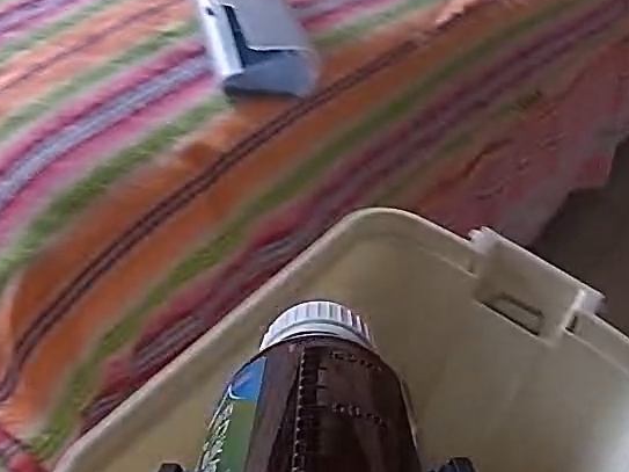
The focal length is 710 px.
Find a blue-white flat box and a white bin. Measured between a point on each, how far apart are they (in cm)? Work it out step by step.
Blue-white flat box: at (253, 27), depth ~ 37.4 cm
White bin: at (617, 369), depth ~ 30.1 cm
Difference across the image ~ 25.0 cm
Depth difference = 37.4 - 30.1 = 7.3 cm
Straight-line distance = sqrt(difference across the image**2 + depth difference**2) = sqrt(25.0**2 + 7.3**2) = 26.0 cm
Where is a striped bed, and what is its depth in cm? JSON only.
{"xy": [85, 67], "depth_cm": 38.6}
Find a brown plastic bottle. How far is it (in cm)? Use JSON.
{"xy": [328, 438], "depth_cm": 10.4}
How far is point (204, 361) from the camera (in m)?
0.266
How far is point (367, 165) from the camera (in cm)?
44.1
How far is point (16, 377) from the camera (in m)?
0.290
